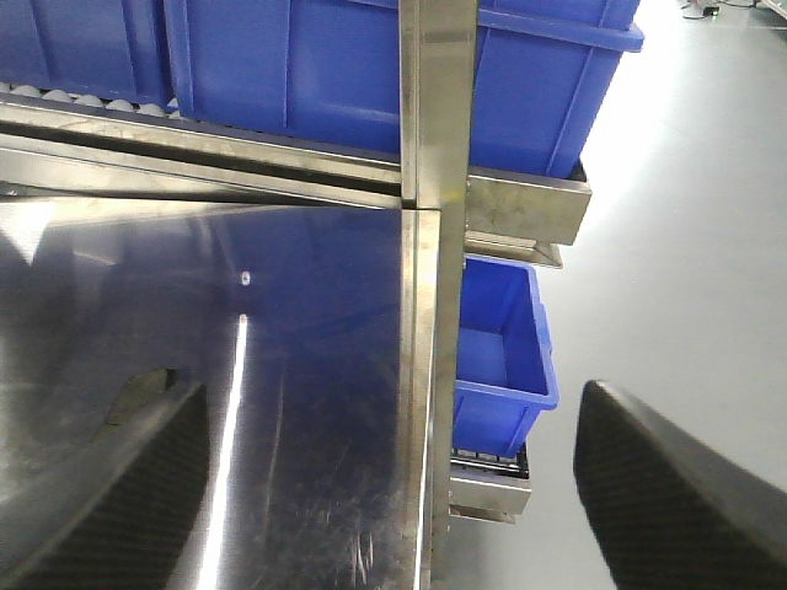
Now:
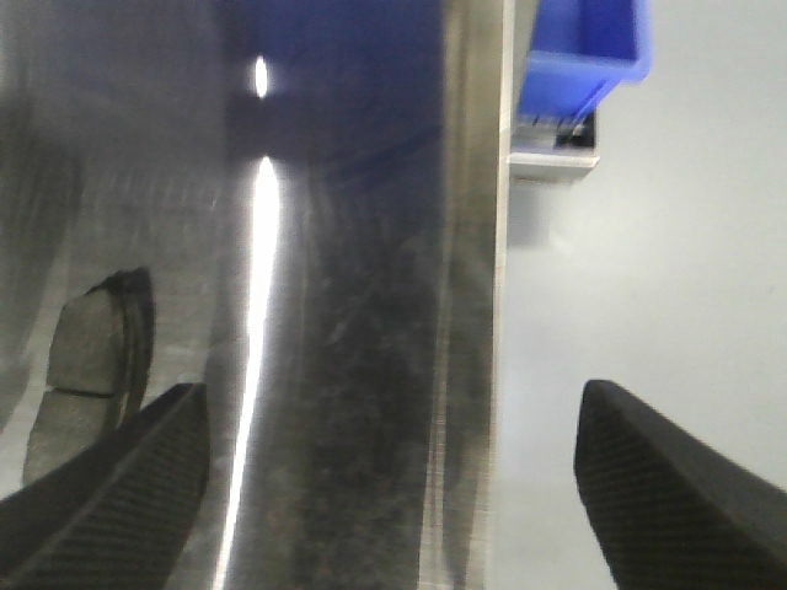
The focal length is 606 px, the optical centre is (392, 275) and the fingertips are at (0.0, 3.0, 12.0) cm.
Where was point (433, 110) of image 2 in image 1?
[390, 296]
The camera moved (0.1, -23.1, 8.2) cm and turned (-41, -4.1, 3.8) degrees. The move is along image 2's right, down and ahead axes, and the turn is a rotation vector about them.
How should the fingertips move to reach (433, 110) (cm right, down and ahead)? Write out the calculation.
Same point in image 1: (390, 296)
Lens distortion: small
With the camera's turn undone = (390, 296) rotated by (41, 4.1, -3.8) degrees = (425, -218)
Shift in y = -218 - 110 = -328 px
Pixels from centre = -218 - 275 = -493 px
Depth = (focal length * move down - pixels from centre * move ahead) / shift = (606 * (-23.1) - (-493) * 8.2) / (-328) = (-13998.6 - (-4042.6)) / (-328) = -9956 / (-328) = 30.4 cm
Right of the camera = (x - centre x) * depth / focal length = (433 - 392) * 30.4 / 606 = 2.1 cm
Down from the camera = (y - centre y) * depth / focal length = (110 - 275) * 30.4 / 606 = -8.3 cm
From the fingertips = (right, down, depth) - fingertips = (2.1, -8.3, 30.4) - (0.0, 3.0, 12.0) = (2.1, -11.3, 18.4) cm
Between the fingers? no
